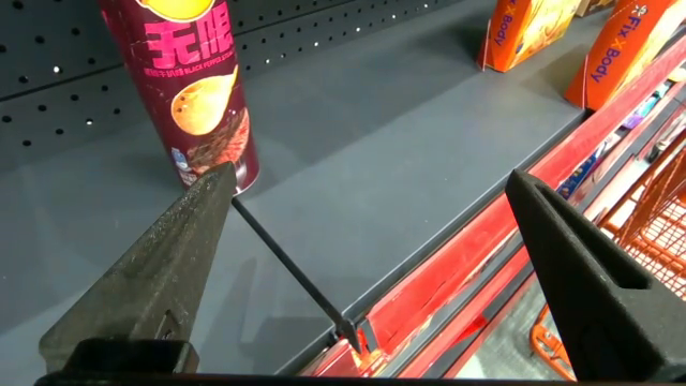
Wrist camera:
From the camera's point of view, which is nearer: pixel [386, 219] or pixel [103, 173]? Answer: pixel [386, 219]
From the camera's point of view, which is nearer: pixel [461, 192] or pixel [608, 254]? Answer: pixel [608, 254]
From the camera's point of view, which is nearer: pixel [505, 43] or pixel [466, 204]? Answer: pixel [466, 204]
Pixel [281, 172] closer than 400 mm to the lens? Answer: yes
